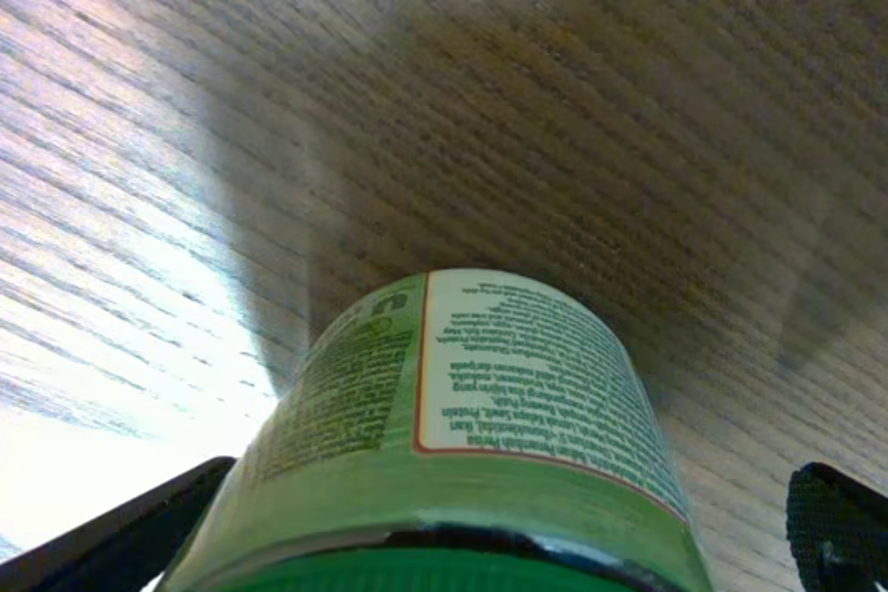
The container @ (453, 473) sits 1.8 in from the gripper's fingertips.
